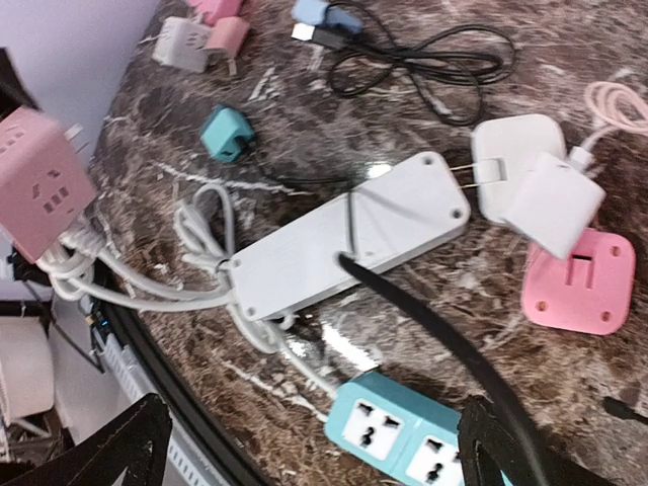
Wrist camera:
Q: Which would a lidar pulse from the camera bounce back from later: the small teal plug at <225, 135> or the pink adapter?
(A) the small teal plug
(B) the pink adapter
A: A
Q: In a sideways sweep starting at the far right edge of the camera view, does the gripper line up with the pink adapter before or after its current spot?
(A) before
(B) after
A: A
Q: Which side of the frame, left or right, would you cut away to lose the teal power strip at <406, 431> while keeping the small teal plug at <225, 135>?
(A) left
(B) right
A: B
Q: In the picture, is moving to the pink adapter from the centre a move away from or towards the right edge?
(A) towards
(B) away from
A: A
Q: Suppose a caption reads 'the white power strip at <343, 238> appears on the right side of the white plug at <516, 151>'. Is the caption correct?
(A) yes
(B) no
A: B
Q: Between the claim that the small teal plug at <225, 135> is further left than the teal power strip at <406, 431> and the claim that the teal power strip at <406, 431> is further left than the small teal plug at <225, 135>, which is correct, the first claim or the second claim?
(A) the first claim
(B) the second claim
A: A
